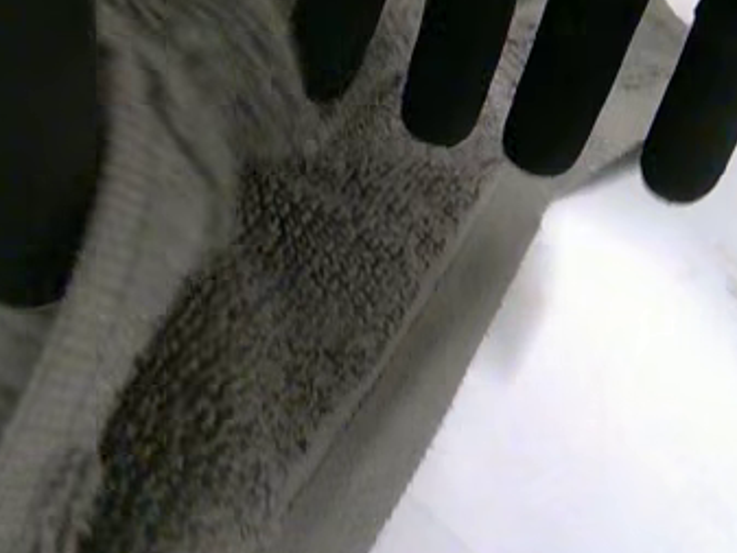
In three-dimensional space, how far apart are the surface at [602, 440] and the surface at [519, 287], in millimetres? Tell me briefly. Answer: Straight-line distance, the surface at [602, 440] to the surface at [519, 287]: 41mm.
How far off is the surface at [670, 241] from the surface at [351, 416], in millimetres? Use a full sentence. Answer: A straight line from the surface at [351, 416] to the surface at [670, 241] would be 156mm long.
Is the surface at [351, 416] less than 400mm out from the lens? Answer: yes
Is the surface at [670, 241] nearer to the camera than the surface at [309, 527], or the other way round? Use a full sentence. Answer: Of the surface at [309, 527] and the surface at [670, 241], the lower depth value goes to the surface at [309, 527].
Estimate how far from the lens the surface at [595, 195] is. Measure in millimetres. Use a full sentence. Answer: The surface at [595, 195] appears at a camera distance of 261mm.
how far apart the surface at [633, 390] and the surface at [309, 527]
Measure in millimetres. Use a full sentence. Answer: A string stretched from the surface at [633, 390] to the surface at [309, 527] would measure 105mm.
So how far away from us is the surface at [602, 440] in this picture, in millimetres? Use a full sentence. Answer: From the viewpoint of this photo, the surface at [602, 440] is 196mm away.
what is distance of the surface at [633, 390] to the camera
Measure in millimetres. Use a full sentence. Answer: Along the camera's viewing axis, the surface at [633, 390] is 213mm out.
